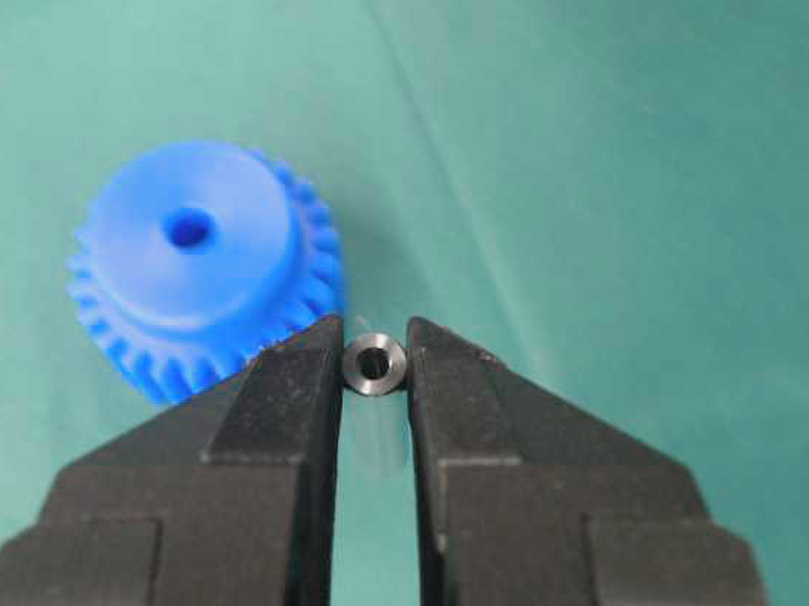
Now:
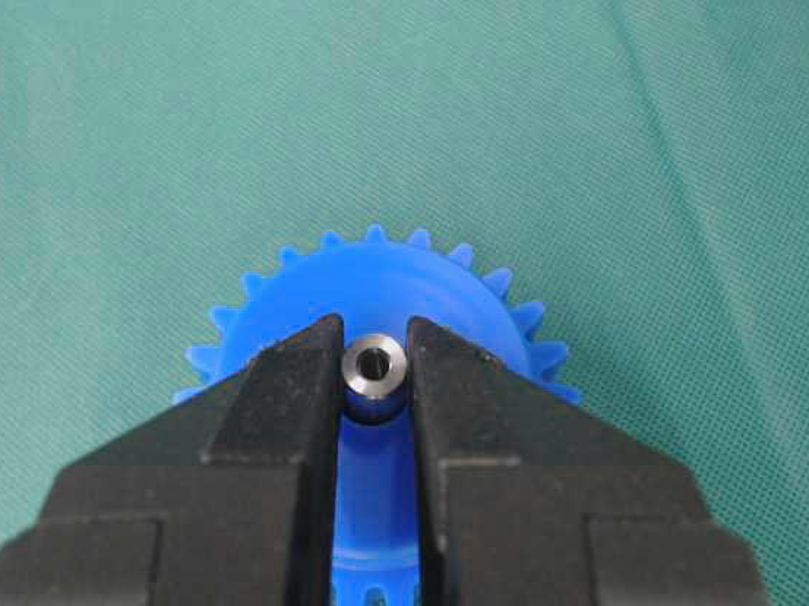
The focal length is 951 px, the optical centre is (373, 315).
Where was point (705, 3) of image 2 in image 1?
out of view
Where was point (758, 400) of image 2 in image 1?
[479, 245]
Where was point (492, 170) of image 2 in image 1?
[295, 119]
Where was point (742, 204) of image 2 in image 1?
[467, 123]
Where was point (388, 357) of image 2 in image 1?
moved
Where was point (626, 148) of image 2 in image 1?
[387, 96]
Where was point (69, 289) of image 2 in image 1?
[2, 223]
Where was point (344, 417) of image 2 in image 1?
moved
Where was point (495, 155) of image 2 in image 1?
[297, 109]
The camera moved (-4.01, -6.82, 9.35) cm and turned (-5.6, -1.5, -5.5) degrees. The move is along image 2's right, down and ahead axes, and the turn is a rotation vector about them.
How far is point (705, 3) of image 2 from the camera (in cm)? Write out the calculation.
In image 1: out of view, so can't triangulate
Depth ≈ 24.9 cm
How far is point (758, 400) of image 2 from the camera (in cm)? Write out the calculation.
In image 1: (479, 245)
Lens distortion: small
Without the rotation = (479, 245) rotated by (5.6, 1.5, 5.5) degrees = (516, 162)
Shift in x = 516 − 758 = -242 px
Pixels from centre = 516 − 373 = 143 px
Depth = (focal length × move right − pixels from centre × move ahead) ÷ shift = (951 × (-4.01) − 143 × 9.35) ÷ (-242) = (-3813.51 − 1337.05) ÷ (-242) = -5150.56 ÷ (-242) = 21.3 cm
